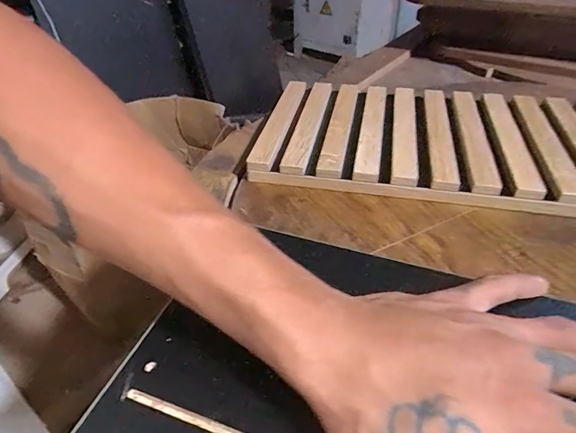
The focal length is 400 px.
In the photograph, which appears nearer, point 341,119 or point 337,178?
point 337,178

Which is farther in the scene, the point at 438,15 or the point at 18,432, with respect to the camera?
the point at 18,432

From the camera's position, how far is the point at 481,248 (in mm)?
288

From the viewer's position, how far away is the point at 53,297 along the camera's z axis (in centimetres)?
111.7

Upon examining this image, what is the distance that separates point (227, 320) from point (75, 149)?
3.89 inches

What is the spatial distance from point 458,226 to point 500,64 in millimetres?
323

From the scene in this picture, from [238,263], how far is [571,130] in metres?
0.343

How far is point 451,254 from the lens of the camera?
287 mm

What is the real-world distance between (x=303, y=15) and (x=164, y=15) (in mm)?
720

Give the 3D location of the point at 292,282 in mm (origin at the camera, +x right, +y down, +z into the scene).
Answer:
(2, 29, 176)

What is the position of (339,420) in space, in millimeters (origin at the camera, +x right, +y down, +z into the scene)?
(20, 79, 156)

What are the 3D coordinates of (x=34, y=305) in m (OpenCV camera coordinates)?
(-0.694, 0.243, 1.107)

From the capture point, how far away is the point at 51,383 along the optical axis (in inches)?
39.89

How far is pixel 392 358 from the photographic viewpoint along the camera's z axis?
16.0cm

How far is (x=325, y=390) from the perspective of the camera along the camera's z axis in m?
0.158

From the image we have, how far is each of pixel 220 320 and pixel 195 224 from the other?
42 millimetres

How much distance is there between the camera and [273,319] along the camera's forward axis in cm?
16.3

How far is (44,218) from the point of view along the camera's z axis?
18.5cm

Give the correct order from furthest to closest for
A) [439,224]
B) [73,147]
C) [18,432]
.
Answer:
1. [18,432]
2. [439,224]
3. [73,147]

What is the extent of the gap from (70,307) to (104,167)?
1.098 m

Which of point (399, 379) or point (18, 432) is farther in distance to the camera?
point (18, 432)

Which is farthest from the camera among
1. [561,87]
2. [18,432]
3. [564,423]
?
[18,432]

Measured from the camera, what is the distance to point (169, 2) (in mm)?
1568
